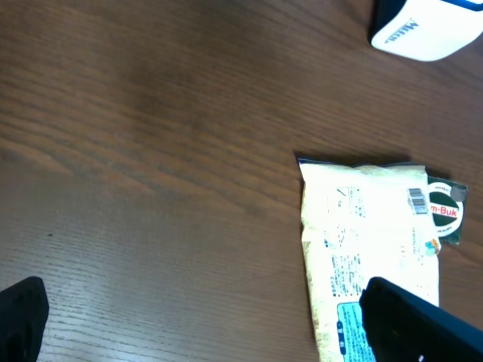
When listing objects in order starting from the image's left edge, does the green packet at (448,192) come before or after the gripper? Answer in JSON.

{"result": "after"}

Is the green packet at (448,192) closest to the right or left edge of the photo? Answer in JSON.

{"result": "right"}

